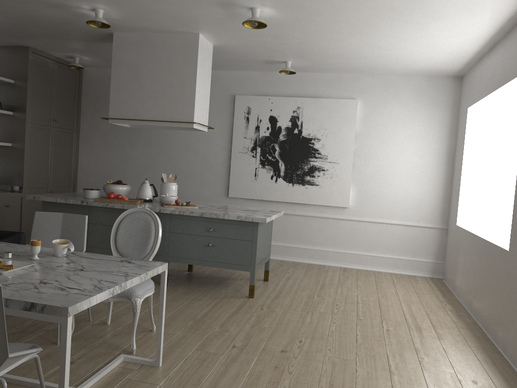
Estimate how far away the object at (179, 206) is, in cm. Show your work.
Endpoints: (160, 204), (197, 206)
Physical size ≈ 35.5 cm
Size in the image = √((197 - 160)² + (206 - 204)²) = 37 px
Focal length ≈ 450 px
Depth = focal length × physical size / size in the image = 450 × 35.5 / 37 = 431.8 cm
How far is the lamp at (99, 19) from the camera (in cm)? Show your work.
Endpoints: (86, 23), (108, 23)
Physical size ≈ 18.9 cm
Size in the image = 108 - 86 = 22 px
Depth = focal length × physical size / size in the image = 450 × 18.9 / 22 = 386.6 cm
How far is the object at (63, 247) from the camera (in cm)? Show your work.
Endpoints: (53, 247), (74, 247)
Physical size ≈ 11.4 cm
Size in the image = 74 - 53 = 21 px
Depth = focal length × physical size / size in the image = 450 × 11.4 / 21 = 244.3 cm
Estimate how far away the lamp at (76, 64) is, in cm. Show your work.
Endpoints: (67, 65), (82, 65)
Physical size ≈ 18.8 cm
Size in the image = 82 - 67 = 15 px
Depth = focal length × physical size / size in the image = 450 × 18.8 / 15 = 564.0 cm
